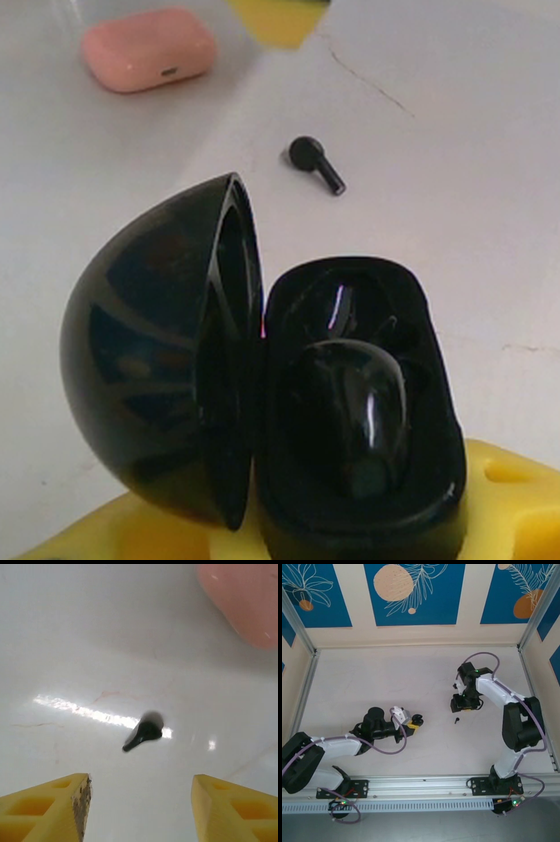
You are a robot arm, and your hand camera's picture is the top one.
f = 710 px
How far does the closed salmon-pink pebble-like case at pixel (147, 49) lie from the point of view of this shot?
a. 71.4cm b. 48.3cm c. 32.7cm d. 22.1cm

c.

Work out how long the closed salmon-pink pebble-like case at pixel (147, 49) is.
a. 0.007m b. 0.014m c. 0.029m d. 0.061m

d.

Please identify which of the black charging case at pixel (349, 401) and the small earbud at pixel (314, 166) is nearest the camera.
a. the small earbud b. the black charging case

b.

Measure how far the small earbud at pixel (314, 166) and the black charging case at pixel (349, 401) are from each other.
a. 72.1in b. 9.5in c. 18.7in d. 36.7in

b.

